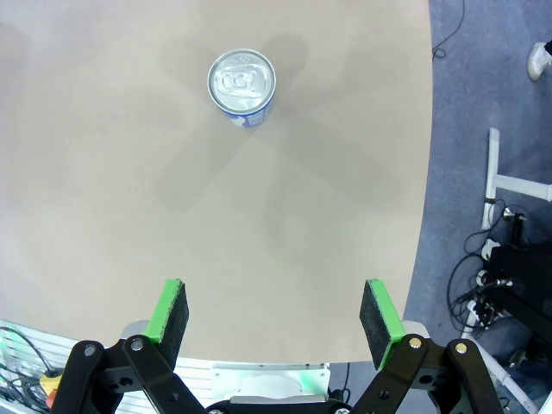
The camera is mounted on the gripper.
**Question:** From the camera's point of view, is the spot at (430, 316) or the spot at (281, 371) farther away?
**Answer:** The spot at (430, 316) is further away.

**Question:** Camera distance of the spot at (439, 156)? A rough figure will do.
**Answer:** Depth: 1.30 m.

**Question:** What's the straight distance from the spot at (78, 229) over to the spot at (514, 17)? A rough figure will do.
**Answer:** Roughly 2.15 m in a straight line.

